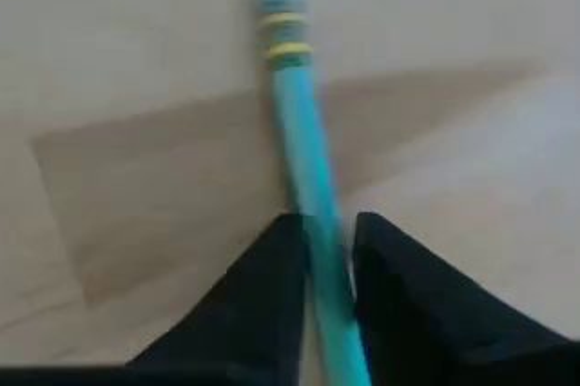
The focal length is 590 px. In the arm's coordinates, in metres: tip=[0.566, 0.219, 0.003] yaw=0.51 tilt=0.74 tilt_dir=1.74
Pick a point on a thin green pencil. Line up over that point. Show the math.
Thin green pencil: at (296, 102)
Spot straight below the gripper: (321, 238)
Offset right in the picture ~ -0.012 m
Offset up in the picture ~ 0.017 m
Picture right, in the arm's axes = (cos(yaw), sin(yaw)) = (cos(0.51), sin(0.51)) = (0.873, 0.488)
Picture up, in the arm's axes = (-sin(yaw), cos(yaw)) = (-0.488, 0.873)
Move = offset right * picture right + offset up * picture up = -0.012 * (0.873, 0.488) + 0.017 * (-0.488, 0.873) = (-0.019, 0.009) m
Target = tip + move = (0.566, 0.219) + (-0.019, 0.009) = (0.547, 0.228) m
Length of the move = sqrt((-0.019)**2 + 0.009**2) = 0.021 m
Already lined up (within 0.02 m)? 0.021 >= 0.02, so no
